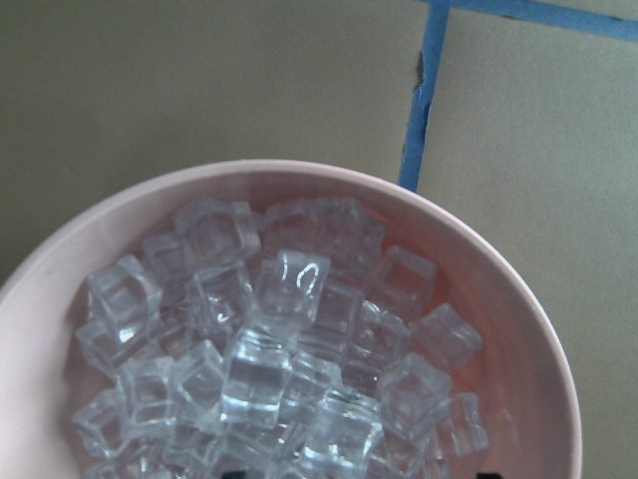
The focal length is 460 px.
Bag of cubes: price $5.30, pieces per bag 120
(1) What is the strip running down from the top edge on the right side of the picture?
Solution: A blue line, like tape
(2) Give me the range from the camera to the pink bowl @ [518, 299]. [cm] No need to be exact. Use a full sentence.
Solution: Looking through the camera, the pink bowl @ [518, 299] is about 14 cm away.
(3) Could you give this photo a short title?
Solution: Clear Cubes in a Bowl
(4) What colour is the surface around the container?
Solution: The surface is a greyish beige.
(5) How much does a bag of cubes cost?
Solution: $5.30
